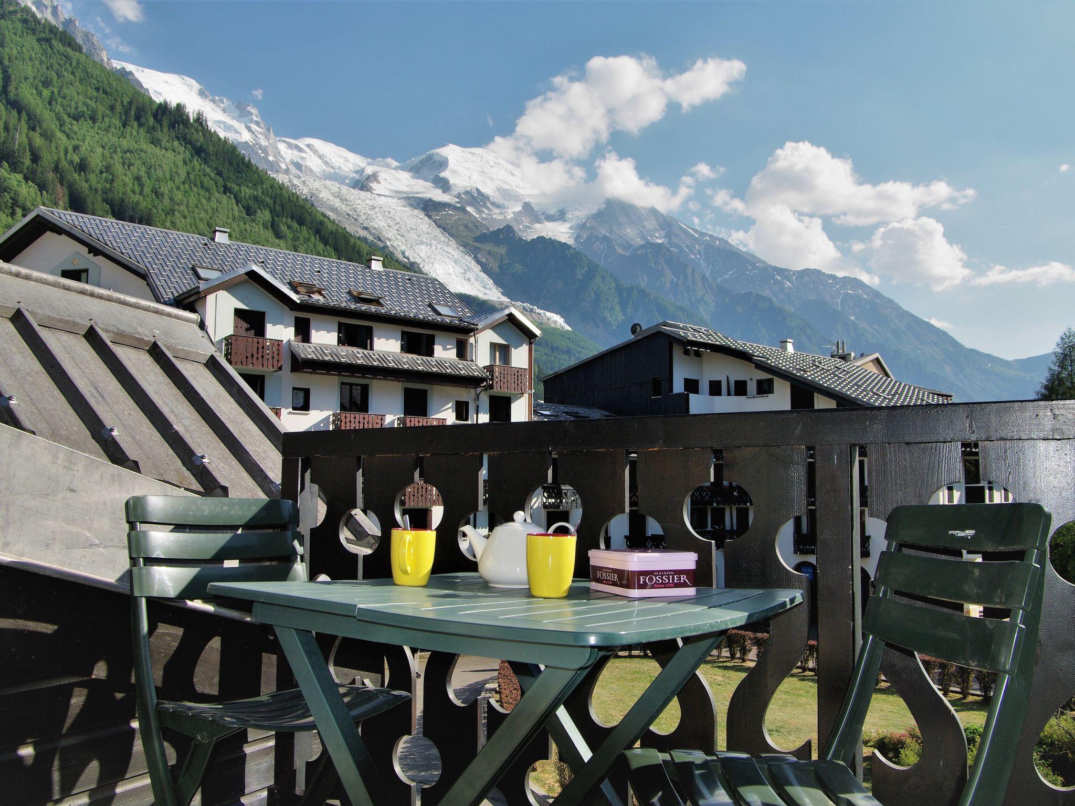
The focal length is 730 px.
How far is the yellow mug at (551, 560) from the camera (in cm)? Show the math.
Opposite edges: (555, 524), (555, 598)
True span ≈ 16.3 cm
Span in the image = 598 - 524 = 74 px
Distance from the camera = focal length * true span / span in the image = 730 * 16.3 / 74 = 160.8 cm
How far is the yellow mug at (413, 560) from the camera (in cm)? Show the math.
Opposite edges: (413, 529), (413, 586)
True span ≈ 14.4 cm
Span in the image = 586 - 529 = 57 px
Distance from the camera = focal length * true span / span in the image = 730 * 14.4 / 57 = 184.4 cm
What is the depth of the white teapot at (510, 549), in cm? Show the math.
Opposite edges: (465, 556), (574, 526)
True span ≈ 27.8 cm
Span in the image = sqrt((574 - 465)^2 + (556 - 526)^2) = 113 px
Distance from the camera = focal length * true span / span in the image = 730 * 27.8 / 113 = 179.6 cm
